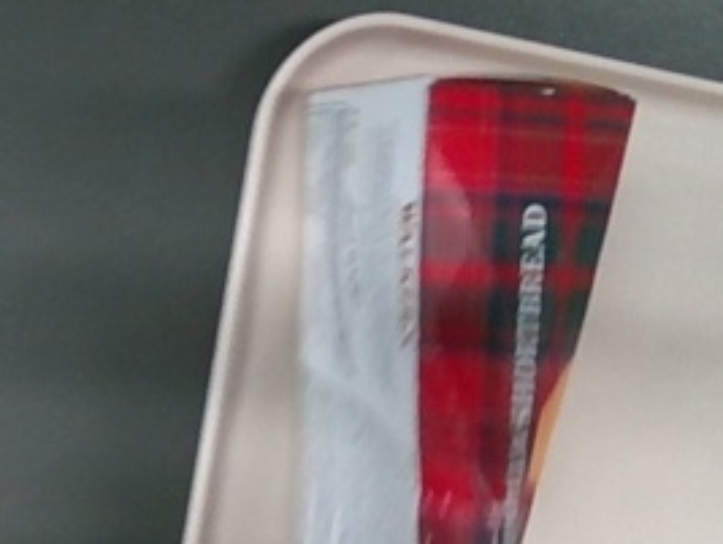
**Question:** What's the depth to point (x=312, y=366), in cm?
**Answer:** Roughly 28.1 centimeters.

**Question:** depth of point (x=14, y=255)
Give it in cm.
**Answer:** Roughly 26.8 centimeters.

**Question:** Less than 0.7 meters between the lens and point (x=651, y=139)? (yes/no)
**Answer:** Yes.

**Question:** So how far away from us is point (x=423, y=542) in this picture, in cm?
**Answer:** Roughly 19.6 centimeters.

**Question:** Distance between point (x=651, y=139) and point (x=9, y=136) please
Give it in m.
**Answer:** Roughly 0.179 meters.

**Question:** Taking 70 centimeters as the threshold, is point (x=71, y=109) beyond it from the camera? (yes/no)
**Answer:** No.

